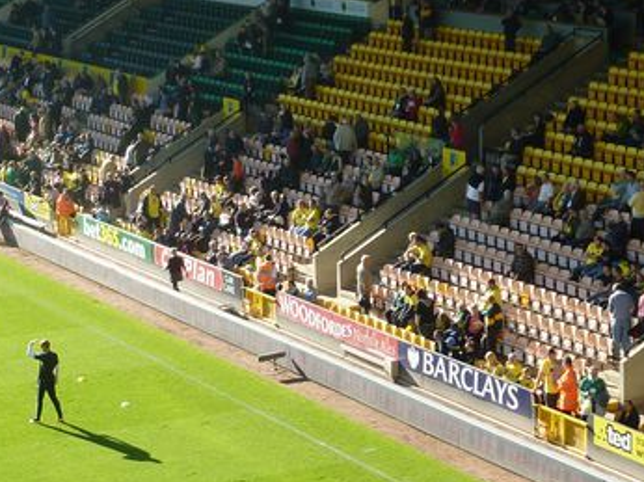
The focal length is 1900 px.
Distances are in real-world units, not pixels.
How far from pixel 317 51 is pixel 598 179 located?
429 inches

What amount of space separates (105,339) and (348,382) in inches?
190

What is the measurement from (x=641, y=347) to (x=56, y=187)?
53.8 feet

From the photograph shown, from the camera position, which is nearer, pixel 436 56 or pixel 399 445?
pixel 399 445

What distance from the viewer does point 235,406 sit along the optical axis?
87.0ft

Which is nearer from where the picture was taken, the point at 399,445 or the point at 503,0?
the point at 399,445

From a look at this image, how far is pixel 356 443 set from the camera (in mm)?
24925

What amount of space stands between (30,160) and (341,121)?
7787 millimetres

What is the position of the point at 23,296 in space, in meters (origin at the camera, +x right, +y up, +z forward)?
(-5.18, -0.97, 32.86)

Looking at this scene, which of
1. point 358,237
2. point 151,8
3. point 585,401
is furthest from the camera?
point 151,8

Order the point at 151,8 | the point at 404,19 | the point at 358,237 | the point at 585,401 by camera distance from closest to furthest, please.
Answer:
the point at 585,401 < the point at 358,237 < the point at 404,19 < the point at 151,8

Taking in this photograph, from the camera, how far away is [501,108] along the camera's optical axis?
109 feet

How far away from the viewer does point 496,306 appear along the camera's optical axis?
27.3 m

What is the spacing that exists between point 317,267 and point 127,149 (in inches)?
323

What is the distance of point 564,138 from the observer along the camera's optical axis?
3101cm

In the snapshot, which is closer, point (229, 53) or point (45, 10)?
point (229, 53)

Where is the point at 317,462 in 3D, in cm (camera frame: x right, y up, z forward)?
(-6, -280, 2414)

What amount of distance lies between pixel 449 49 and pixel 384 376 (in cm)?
1041

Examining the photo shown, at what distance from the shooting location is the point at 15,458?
957 inches

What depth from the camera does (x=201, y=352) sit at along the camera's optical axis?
2939cm

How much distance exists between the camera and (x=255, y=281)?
30.8m

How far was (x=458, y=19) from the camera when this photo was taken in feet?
121

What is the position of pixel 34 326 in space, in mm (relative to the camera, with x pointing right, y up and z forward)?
(-4681, -1395, 30846)
